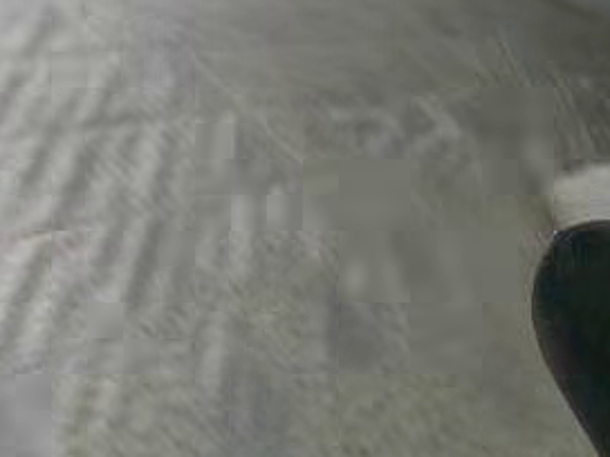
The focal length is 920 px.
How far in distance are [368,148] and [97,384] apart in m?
0.46

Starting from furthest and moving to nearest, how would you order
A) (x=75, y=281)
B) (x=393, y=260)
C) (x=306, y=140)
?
(x=306, y=140) > (x=393, y=260) > (x=75, y=281)

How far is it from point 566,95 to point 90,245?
0.86 metres

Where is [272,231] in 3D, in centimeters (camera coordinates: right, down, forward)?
(-2.8, 0.3, 74.3)

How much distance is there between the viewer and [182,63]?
2.885 ft

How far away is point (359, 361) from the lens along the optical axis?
0.68 metres

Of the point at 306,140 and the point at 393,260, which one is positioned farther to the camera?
the point at 306,140

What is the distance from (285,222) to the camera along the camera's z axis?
30.01 inches

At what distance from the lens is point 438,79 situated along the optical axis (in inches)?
44.86

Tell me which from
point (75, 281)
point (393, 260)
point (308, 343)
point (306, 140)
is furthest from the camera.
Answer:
point (306, 140)

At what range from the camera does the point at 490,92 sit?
1.18 meters

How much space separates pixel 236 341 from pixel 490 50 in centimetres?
79.7

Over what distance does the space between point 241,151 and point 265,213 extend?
0.08m

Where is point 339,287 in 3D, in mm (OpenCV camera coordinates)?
(26, 47, 732)

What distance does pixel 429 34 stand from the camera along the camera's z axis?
4.085ft

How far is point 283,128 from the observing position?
2.869ft

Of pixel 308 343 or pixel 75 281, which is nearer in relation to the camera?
pixel 75 281

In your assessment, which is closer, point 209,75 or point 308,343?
point 308,343

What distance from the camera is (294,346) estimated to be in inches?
25.78

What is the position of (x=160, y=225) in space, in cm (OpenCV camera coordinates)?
(-11.0, -0.3, 68.4)

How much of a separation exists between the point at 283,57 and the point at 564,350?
0.91 metres

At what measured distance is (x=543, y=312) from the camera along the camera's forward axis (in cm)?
10.8

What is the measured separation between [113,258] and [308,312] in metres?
0.15
